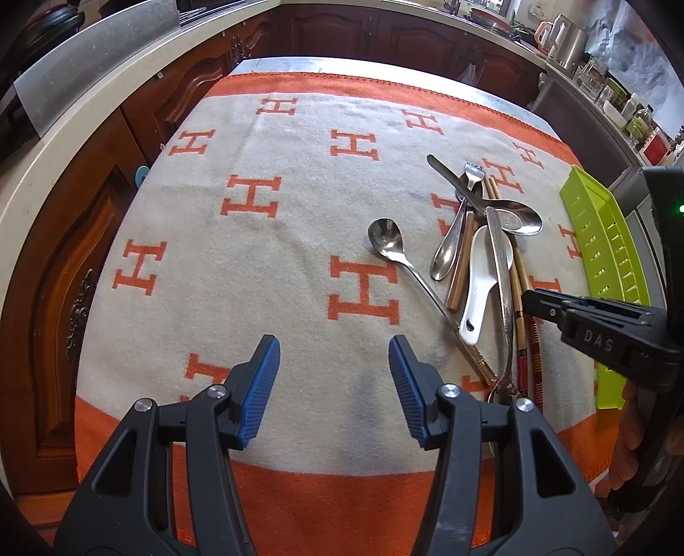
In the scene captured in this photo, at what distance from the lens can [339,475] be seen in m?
0.117

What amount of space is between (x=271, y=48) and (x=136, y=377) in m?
1.002

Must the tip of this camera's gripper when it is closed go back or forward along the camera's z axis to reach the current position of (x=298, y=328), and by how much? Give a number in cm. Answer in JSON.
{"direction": "forward", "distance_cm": 2.6}

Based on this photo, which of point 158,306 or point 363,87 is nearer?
point 158,306

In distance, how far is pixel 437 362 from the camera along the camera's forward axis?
151 millimetres

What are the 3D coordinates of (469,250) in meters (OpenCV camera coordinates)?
(0.101, -0.013, 0.180)

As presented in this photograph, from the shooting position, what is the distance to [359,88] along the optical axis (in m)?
0.300

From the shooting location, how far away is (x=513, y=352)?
0.512 ft

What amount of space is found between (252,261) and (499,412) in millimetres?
165

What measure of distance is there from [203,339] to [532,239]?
29.4 cm

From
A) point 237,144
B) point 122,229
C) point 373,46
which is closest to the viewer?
point 122,229

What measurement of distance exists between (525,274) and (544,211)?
0.388 feet

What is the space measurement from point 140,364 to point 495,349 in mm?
247

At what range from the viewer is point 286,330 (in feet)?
0.509

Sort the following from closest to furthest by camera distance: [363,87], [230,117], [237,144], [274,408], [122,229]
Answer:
[274,408]
[122,229]
[237,144]
[230,117]
[363,87]

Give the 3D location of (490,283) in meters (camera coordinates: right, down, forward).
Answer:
(0.113, 0.011, 0.168)

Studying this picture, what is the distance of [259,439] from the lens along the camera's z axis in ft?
0.405

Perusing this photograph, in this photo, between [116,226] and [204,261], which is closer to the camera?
[204,261]

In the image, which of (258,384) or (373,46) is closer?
(258,384)

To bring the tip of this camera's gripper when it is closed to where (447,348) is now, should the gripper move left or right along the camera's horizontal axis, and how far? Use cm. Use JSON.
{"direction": "right", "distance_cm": 7.4}

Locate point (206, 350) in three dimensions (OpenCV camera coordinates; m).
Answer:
(-0.080, 0.051, 0.144)

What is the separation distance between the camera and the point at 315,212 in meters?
0.196

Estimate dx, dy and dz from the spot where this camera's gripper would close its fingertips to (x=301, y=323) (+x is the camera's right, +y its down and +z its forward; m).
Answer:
(-0.020, -0.001, 0.027)

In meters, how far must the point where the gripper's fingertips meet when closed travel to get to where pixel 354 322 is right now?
0.032

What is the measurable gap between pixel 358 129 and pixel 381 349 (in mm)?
218

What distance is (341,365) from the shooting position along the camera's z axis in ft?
0.486

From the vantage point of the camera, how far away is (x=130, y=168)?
0.263 metres
